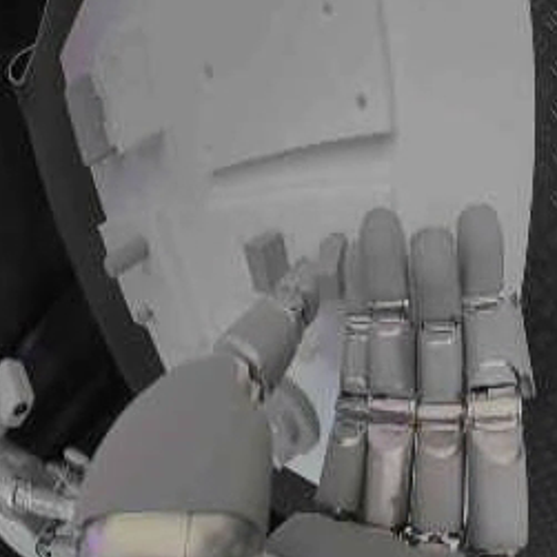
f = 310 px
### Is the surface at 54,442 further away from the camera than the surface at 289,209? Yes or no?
Yes.

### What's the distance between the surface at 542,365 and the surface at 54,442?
I get 1763mm.

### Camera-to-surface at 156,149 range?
210mm from the camera.

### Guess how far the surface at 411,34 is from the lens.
Estimated at 90mm.

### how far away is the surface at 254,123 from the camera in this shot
140mm, roughly.

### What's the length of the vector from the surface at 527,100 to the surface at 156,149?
Approximately 218mm.

